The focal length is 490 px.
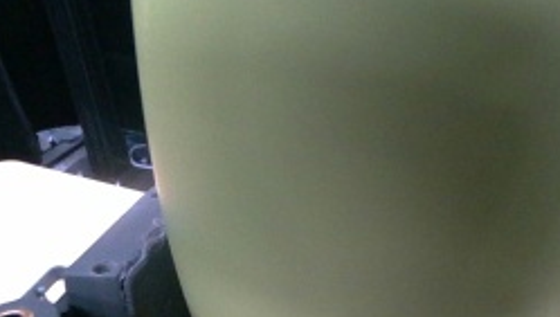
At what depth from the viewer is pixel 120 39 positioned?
4.674ft

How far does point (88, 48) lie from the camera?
1.402 meters

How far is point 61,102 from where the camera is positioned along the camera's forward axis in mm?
1524

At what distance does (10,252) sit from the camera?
44.3 cm

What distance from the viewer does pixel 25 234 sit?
0.460 metres

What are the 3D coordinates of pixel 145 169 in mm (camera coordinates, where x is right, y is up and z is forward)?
(-448, -40, 1722)

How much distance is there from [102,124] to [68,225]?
1.154m

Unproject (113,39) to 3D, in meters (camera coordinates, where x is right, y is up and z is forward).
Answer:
(-0.451, 0.327, 1.425)

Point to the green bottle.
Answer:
(428, 167)

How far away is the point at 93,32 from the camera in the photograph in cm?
140.2

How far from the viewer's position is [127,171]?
1.723 meters

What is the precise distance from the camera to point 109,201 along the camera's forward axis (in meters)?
0.495
